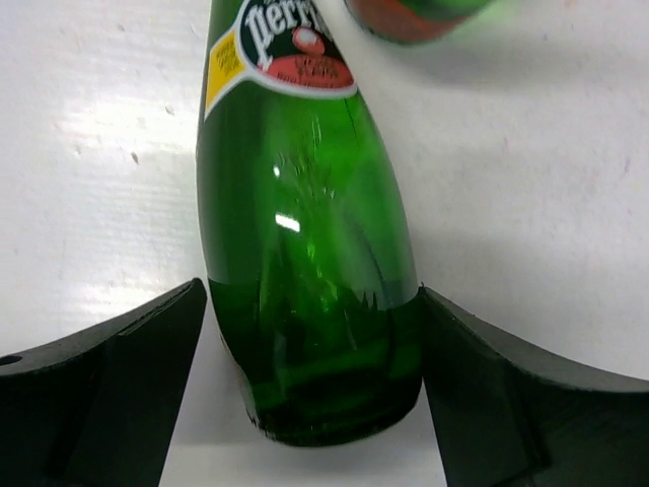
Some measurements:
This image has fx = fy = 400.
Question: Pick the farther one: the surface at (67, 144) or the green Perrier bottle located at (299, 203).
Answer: The farther one is the surface at (67, 144).

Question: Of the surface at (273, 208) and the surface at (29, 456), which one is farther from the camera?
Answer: The surface at (273, 208) is further away.

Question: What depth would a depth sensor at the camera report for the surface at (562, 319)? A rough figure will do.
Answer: About 0.19 m from the camera.

